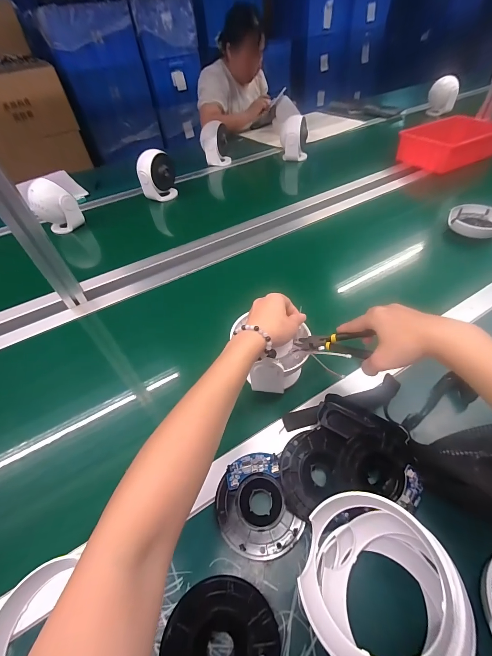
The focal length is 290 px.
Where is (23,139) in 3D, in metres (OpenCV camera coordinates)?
(-1.226, -1.037, 1.622)

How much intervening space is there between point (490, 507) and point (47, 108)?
2.42 metres

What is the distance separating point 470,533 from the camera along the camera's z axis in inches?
11.56

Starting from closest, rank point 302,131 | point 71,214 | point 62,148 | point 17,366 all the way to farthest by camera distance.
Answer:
point 17,366, point 71,214, point 302,131, point 62,148

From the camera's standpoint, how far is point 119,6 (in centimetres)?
179.0

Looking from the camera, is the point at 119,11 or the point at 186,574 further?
the point at 119,11

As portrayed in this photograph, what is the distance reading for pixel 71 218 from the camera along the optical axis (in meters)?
0.82

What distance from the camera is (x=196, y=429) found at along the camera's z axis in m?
0.23

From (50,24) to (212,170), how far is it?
153.7cm

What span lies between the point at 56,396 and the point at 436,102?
1887 millimetres

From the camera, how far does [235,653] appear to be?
25.0 cm

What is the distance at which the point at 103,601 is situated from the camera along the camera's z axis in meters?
0.16

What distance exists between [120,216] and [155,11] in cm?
182.6

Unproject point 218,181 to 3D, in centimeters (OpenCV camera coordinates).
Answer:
(-10.7, -56.7, 112.7)

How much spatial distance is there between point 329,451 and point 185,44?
8.701 feet

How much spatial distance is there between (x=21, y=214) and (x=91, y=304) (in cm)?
20.6

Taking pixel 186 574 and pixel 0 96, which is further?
pixel 0 96

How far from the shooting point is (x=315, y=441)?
36.3 cm

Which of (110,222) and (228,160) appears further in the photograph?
(228,160)

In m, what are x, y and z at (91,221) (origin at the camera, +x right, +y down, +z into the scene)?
(-0.462, -0.319, 0.876)

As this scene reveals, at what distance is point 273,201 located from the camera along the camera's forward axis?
56.74 inches

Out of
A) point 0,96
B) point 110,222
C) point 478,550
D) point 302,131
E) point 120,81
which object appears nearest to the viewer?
point 478,550

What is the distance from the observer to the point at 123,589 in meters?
0.16
